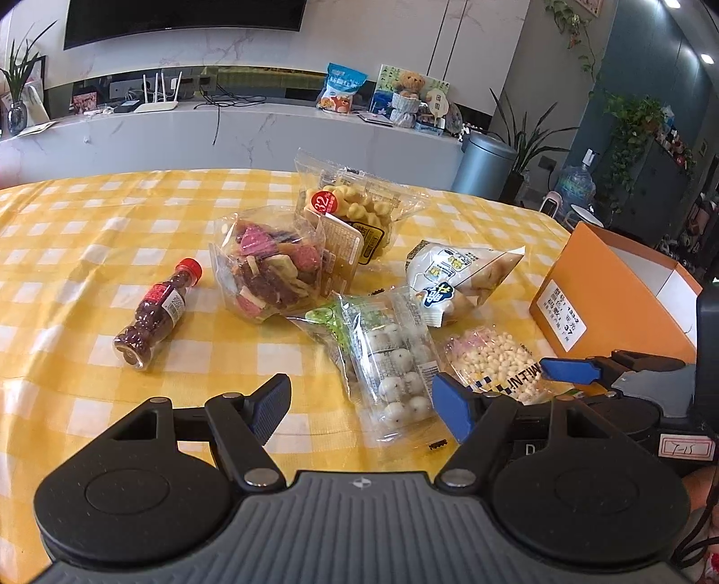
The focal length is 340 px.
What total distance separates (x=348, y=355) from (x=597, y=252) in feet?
0.758

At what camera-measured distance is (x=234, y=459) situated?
65mm

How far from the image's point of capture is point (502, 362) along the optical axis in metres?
0.231

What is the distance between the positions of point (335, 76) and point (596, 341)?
1.587 metres

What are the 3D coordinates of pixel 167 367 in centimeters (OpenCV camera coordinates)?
(-12.5, 4.4, 19.0)

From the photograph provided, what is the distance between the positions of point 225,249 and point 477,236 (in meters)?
0.342

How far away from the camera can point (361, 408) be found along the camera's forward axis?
0.200 metres

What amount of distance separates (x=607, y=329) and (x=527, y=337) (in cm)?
8.6

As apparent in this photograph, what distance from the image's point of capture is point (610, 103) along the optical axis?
149.4 cm

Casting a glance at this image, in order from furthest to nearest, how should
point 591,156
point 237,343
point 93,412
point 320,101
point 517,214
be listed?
point 591,156 > point 320,101 > point 517,214 > point 237,343 > point 93,412

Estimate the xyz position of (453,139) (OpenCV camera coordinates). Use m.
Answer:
(0.484, -0.822, 1.520)

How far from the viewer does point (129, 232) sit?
11.05 inches

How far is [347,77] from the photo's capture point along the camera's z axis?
133.9cm

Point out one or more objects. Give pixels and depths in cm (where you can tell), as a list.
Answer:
- white marble sideboard (269,130): 125.6 cm
- yellow-and-white checked cloth (90,234): 26.6 cm
- metal bin (485,165): 138.1 cm
- wall-mounted television (179,17)
- puff packet (489,359): 23.1 cm

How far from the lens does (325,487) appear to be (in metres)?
0.058

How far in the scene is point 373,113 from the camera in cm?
148.5

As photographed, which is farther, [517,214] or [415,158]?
[415,158]

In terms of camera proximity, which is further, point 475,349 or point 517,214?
point 517,214
